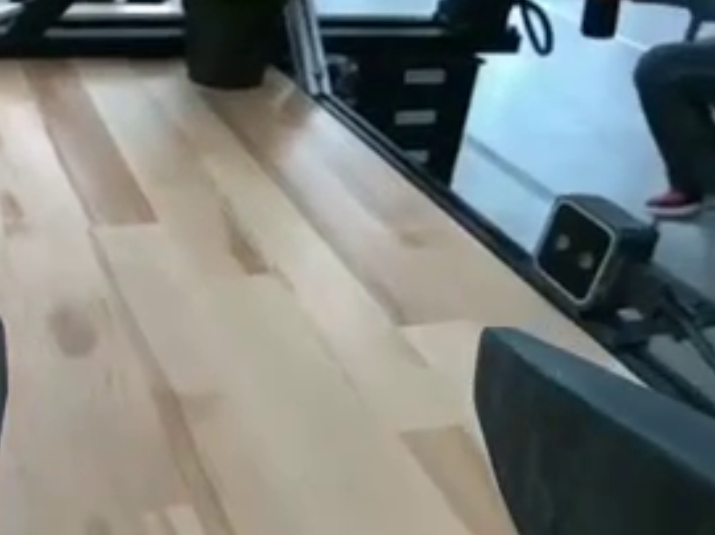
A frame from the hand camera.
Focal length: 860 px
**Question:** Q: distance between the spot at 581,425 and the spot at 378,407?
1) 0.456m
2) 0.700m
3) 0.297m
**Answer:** 3)

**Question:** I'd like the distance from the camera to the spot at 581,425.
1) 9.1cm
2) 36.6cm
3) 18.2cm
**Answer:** 1)

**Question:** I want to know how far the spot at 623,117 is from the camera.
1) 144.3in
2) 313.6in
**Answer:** 1)

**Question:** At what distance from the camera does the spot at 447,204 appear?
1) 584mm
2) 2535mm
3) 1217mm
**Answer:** 1)

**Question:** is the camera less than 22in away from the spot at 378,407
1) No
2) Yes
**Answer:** 2)

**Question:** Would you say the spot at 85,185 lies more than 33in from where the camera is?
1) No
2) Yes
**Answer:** 1)

